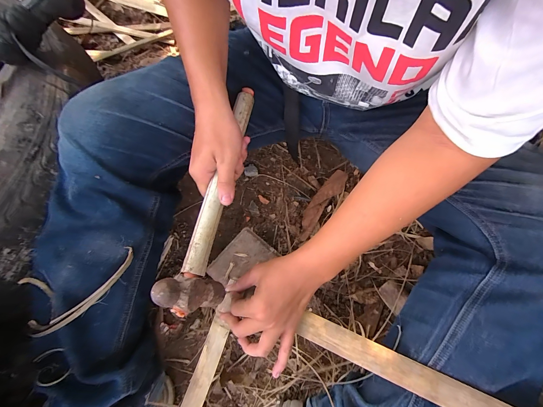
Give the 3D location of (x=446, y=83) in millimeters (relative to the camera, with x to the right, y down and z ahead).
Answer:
(156, -108, 229)

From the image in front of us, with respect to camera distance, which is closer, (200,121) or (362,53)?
(362,53)

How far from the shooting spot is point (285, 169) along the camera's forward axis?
1.746 feet

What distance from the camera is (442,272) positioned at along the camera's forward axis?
0.35 meters

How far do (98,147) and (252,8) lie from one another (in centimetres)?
23.3

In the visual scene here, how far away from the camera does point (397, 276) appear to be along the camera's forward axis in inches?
17.87

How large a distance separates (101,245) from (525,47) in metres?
0.44

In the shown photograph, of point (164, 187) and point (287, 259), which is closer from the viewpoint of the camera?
point (287, 259)

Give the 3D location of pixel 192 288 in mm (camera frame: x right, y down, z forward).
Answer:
(-83, 88, 267)

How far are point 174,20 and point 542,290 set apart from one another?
0.51 m

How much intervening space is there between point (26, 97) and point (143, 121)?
0.558 ft

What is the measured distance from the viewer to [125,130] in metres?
0.32

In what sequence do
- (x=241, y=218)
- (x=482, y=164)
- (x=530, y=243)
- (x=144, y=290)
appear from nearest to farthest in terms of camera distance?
(x=482, y=164)
(x=530, y=243)
(x=144, y=290)
(x=241, y=218)

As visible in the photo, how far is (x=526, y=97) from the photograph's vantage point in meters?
0.19

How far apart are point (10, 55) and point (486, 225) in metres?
0.64

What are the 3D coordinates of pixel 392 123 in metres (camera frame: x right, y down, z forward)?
(0.177, -0.118, 0.375)

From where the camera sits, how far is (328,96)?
334 mm

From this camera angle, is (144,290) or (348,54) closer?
(348,54)

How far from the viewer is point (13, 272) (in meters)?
0.33

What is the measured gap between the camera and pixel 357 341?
0.32m

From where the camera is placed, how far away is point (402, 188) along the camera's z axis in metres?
0.26

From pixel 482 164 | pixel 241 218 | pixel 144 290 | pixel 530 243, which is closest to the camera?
pixel 482 164

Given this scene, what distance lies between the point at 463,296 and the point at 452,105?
0.23 meters
